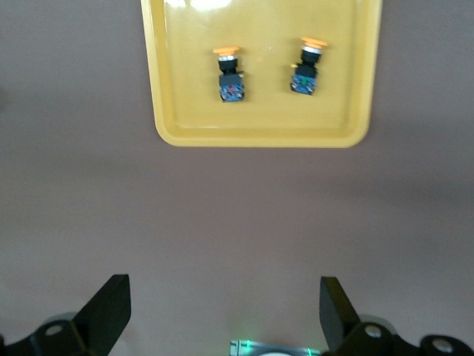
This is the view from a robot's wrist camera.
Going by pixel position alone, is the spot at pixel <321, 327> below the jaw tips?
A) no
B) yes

B) yes

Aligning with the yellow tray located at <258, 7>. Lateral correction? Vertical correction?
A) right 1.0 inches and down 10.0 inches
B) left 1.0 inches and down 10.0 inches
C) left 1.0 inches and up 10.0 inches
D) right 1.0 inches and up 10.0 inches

D) right 1.0 inches and up 10.0 inches

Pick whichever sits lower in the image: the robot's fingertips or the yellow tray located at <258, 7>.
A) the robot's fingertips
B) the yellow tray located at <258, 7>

A) the robot's fingertips

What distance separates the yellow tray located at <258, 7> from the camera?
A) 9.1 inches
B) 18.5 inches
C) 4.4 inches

B) 18.5 inches

